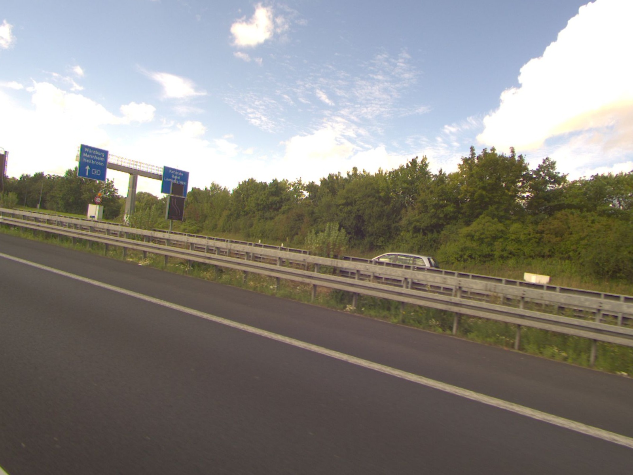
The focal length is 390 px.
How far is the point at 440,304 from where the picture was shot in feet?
28.0

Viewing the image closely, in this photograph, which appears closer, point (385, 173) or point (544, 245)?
point (544, 245)

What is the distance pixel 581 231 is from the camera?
30.6 metres

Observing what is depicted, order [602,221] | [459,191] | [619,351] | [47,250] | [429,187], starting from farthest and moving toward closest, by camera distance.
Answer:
[429,187] > [459,191] > [602,221] > [47,250] > [619,351]

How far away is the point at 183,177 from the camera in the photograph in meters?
55.8

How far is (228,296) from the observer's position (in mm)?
9568

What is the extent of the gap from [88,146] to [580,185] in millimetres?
50971

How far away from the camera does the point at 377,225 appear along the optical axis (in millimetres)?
43487

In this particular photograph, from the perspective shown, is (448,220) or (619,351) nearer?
(619,351)

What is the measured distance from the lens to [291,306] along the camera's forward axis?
904cm

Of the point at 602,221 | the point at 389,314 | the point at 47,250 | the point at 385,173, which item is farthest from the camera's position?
the point at 385,173

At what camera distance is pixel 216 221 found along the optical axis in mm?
78988

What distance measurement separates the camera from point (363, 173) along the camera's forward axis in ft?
171

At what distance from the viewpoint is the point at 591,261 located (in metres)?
28.4

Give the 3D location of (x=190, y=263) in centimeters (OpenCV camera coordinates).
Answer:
(-435, 87, 1393)

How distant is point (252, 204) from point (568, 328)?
64050 mm

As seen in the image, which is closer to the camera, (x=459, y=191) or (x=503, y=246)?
(x=503, y=246)

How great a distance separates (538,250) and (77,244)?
3411 centimetres

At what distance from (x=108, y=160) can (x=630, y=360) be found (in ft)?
168

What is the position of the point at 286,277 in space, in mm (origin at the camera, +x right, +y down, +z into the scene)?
(-827, 1076, 11013)

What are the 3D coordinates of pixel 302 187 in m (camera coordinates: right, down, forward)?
(-2.10, -7.74, 63.30)

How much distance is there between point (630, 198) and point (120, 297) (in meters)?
41.0

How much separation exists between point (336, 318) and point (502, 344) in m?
3.57
